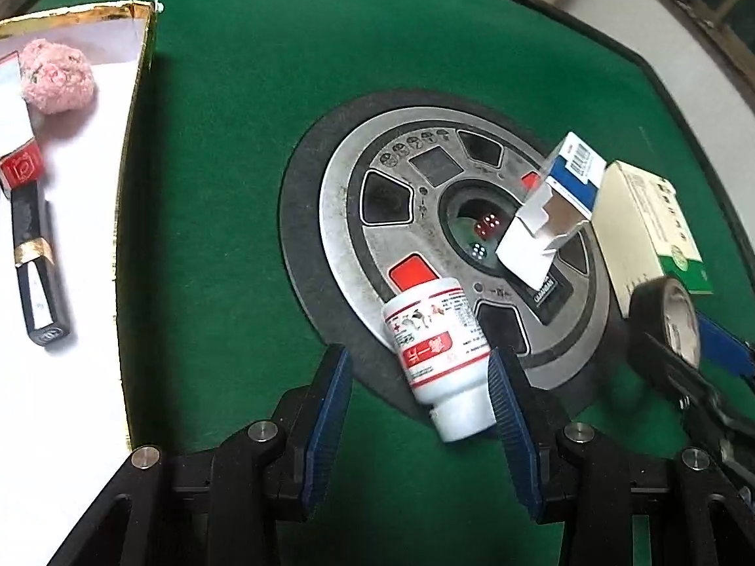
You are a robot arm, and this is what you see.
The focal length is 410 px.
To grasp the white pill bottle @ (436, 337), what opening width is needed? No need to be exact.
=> Somewhere near 3 centimetres.
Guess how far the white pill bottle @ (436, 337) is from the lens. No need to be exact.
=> Around 15 centimetres.
